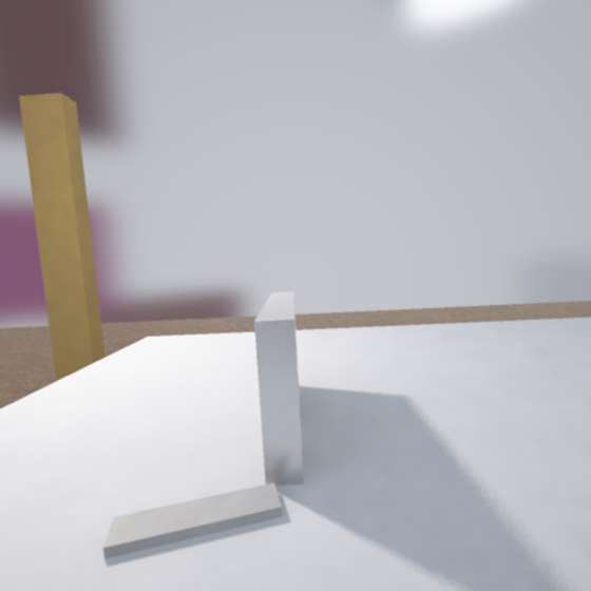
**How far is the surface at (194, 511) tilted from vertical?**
90 degrees.

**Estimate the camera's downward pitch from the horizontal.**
6 degrees.

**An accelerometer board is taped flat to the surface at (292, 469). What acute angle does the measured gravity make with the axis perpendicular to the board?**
90 degrees.

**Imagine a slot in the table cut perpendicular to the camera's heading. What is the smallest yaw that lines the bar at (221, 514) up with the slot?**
15 degrees.

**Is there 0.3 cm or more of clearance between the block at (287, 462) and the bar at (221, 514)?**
Yes.

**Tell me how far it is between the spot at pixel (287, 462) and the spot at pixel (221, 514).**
5.7 cm.

